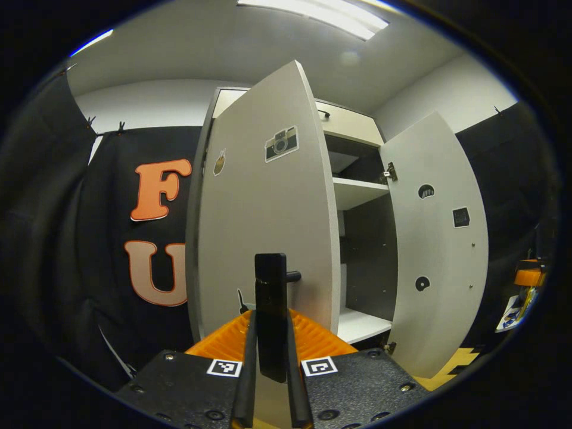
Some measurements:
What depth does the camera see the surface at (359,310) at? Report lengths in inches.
23.0 inches

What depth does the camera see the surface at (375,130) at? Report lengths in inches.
18.2 inches

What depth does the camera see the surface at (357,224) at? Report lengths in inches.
25.4 inches

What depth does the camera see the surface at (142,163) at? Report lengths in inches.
26.1 inches

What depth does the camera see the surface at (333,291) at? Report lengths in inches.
5.5 inches

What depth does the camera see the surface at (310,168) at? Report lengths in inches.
6.8 inches

